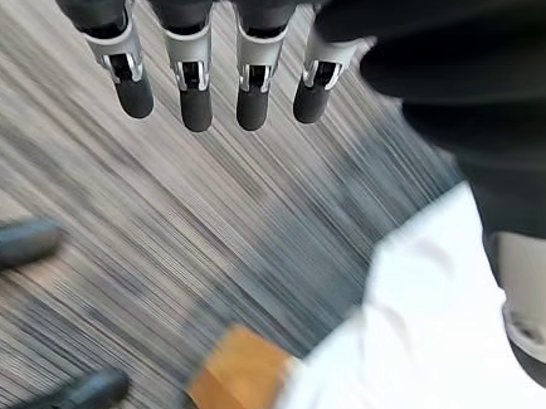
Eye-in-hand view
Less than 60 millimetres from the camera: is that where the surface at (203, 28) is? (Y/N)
N
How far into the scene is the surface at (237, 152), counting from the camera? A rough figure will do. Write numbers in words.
Six hundred seventy millimetres
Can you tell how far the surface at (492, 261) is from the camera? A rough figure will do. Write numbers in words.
Eighty-five millimetres
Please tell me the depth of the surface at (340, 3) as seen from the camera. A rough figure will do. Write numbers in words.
Sixty-six millimetres
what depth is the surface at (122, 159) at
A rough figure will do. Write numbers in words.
Five hundred ninety-four millimetres
